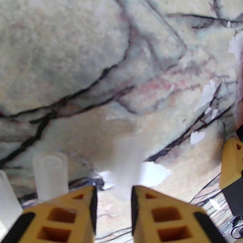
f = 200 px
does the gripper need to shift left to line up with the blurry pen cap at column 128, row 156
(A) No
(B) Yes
(A)
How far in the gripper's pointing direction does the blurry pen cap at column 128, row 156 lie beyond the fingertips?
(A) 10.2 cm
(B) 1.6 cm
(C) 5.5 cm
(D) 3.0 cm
(B)
